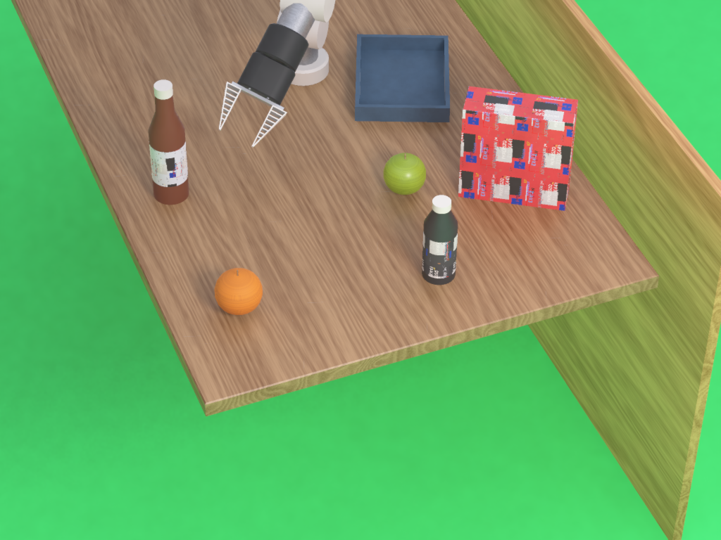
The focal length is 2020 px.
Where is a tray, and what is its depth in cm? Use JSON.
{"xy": [402, 78], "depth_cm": 364.5}
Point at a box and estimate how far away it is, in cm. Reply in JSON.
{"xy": [517, 148], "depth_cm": 331.6}
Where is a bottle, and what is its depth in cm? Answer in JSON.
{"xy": [439, 242], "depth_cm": 319.3}
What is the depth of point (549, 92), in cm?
379.7
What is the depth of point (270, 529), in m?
3.822
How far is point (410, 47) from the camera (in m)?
3.702
